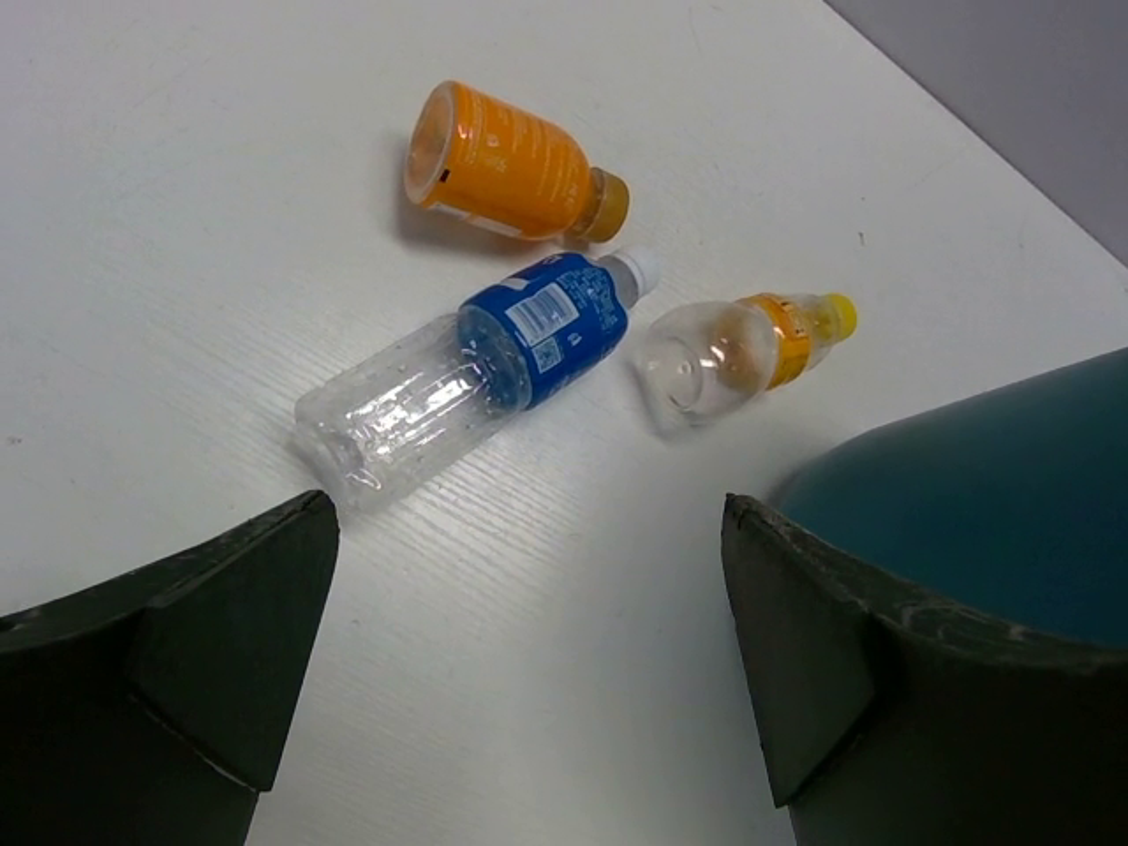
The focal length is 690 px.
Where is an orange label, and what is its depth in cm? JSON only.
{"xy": [790, 339], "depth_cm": 38.9}
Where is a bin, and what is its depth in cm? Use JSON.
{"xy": [987, 512], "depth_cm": 26.0}
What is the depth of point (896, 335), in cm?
49.4
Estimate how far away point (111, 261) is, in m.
0.326
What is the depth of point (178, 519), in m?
0.315
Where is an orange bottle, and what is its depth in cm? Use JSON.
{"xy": [503, 163], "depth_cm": 33.6}
